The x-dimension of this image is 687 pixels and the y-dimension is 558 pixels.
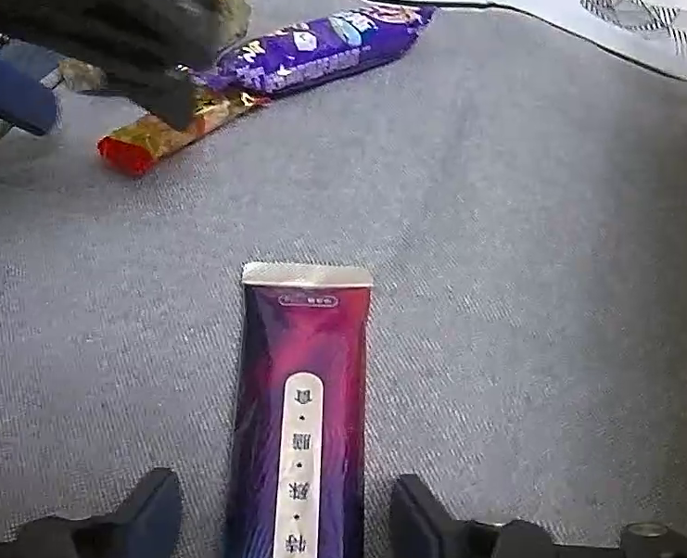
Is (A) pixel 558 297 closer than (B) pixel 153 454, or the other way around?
(B) pixel 153 454

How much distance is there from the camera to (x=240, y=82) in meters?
0.27

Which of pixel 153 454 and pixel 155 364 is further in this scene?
pixel 155 364

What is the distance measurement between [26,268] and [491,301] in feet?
0.51

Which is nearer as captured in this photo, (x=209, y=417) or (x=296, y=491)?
(x=296, y=491)

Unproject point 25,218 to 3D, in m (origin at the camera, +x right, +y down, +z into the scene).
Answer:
(-0.116, -0.024, 0.236)

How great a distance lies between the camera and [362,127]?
0.27 meters

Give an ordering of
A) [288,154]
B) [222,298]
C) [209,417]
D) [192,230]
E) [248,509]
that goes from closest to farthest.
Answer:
1. [248,509]
2. [209,417]
3. [222,298]
4. [192,230]
5. [288,154]

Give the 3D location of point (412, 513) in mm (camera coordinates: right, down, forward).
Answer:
(12, 40, 114)

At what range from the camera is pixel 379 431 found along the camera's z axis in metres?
0.18

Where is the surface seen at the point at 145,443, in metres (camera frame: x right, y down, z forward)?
(-0.052, 0.043, 0.174)

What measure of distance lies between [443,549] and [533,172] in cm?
19.1

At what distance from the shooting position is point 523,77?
0.30m

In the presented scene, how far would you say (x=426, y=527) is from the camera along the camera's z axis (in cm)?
10.4

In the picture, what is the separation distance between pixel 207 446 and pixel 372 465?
0.142 ft

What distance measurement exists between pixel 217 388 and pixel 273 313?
0.087 ft

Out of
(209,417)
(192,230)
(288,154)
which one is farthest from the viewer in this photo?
(288,154)

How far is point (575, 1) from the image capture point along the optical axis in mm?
360

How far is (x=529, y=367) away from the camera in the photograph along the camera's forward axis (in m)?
0.20

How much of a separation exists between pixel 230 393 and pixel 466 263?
3.52 inches

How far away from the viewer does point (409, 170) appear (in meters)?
0.26

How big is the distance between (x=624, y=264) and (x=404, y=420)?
0.10 metres

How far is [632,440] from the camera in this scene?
0.18 m
